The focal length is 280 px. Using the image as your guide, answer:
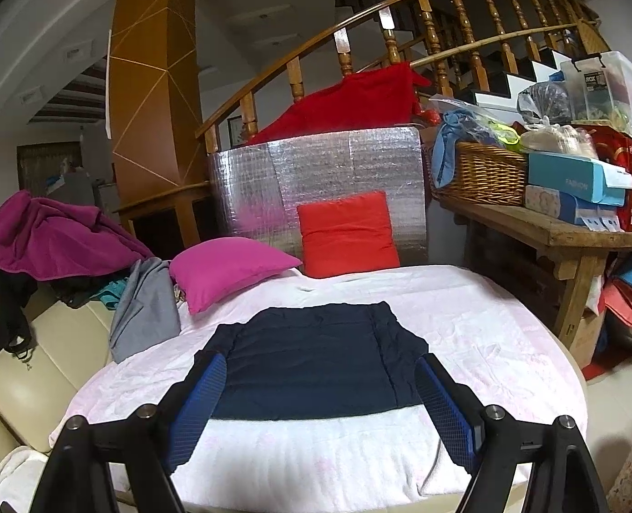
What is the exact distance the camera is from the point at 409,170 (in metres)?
1.178

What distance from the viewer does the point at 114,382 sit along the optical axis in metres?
0.524

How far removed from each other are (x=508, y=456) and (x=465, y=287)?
854 millimetres

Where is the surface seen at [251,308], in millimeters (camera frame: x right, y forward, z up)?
(-200, 846, -159)

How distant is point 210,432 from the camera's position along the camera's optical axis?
1.268ft

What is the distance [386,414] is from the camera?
1.279 feet

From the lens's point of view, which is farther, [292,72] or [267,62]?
[267,62]

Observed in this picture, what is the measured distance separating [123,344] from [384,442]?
0.732 metres

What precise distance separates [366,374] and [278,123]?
43.51 inches

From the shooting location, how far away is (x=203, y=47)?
9.118 ft

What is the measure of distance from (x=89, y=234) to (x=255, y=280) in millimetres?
561

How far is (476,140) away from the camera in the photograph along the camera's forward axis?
72.1cm

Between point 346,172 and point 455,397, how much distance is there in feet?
3.957

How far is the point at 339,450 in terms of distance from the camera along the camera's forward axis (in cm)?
34.3

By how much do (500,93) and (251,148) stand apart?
4.331ft

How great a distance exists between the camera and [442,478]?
0.861 feet

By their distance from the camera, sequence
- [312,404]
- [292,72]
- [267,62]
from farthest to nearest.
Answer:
[267,62] → [292,72] → [312,404]

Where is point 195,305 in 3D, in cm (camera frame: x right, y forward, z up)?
(-33.6, 72.5, -13.4)

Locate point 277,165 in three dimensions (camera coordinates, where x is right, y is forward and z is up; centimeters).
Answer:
(-17.0, 120.4, 40.7)

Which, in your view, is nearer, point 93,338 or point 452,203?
point 93,338

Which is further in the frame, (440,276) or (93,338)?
(440,276)

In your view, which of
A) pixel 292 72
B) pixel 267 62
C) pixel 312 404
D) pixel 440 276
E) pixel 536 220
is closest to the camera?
pixel 312 404

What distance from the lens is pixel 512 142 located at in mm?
669
